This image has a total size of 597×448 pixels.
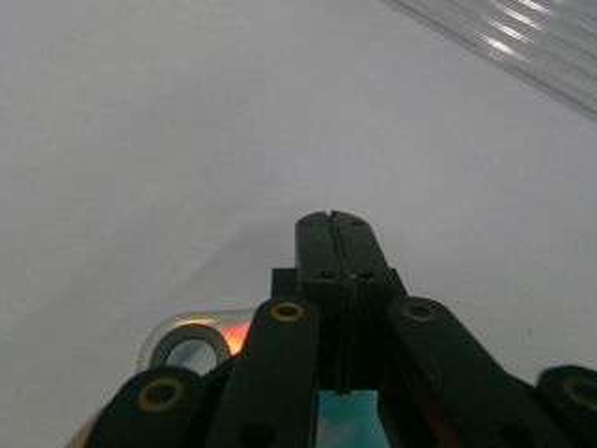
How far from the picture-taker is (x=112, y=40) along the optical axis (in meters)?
0.156

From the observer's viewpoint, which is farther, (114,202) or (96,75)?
(96,75)

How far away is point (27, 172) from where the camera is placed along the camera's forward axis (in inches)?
5.09

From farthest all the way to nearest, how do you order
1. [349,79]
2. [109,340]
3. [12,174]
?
[349,79] > [12,174] > [109,340]

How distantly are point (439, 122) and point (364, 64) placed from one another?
1.43 inches

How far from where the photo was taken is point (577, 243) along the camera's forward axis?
0.124 meters

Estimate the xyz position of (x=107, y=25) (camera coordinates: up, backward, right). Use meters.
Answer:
(0.080, -0.160, -0.077)

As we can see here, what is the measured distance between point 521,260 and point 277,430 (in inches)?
4.19

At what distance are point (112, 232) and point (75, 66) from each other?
74 mm

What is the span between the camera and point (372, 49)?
157 millimetres

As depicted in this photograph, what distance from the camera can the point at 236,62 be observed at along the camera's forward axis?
0.153m

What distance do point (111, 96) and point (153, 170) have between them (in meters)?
0.038

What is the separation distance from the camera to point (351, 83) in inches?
5.88

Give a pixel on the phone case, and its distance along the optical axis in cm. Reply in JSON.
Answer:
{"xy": [200, 336], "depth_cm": 10.8}

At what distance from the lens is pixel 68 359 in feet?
0.344

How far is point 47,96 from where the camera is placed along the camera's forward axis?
14.3 cm

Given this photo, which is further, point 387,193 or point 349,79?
point 349,79

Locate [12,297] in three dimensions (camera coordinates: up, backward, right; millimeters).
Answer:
(-21, -111, -81)
